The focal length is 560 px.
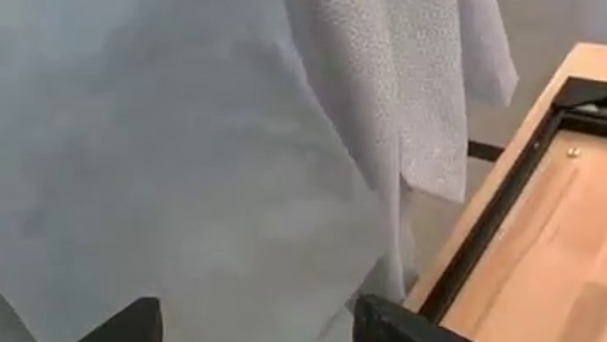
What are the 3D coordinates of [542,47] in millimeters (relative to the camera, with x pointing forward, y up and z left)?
(2324, 461, -892)

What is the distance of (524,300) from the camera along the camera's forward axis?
1.966 ft

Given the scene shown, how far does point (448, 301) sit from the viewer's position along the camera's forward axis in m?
0.607

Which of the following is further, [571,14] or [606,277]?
[571,14]

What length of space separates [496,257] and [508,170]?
0.431ft

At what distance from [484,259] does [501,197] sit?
0.301 ft

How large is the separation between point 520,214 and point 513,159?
83mm

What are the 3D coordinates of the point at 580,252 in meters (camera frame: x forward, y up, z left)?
(0.631, -0.088, -0.289)

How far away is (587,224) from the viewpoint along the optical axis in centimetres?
65.5

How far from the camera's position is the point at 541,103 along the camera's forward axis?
2.633 ft

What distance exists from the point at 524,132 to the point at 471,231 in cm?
17.8

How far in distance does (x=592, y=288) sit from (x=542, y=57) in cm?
185.4

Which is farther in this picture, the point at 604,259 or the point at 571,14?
the point at 571,14

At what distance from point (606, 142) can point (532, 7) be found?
77.97 inches

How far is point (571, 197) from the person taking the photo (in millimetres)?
687

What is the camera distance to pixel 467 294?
2.016 ft

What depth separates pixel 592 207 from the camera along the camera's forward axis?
672 millimetres

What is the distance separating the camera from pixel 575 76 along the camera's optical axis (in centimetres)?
82.4

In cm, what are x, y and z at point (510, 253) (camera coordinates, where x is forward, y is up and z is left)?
(64.5, -9.3, -22.4)

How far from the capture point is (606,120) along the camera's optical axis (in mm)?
749
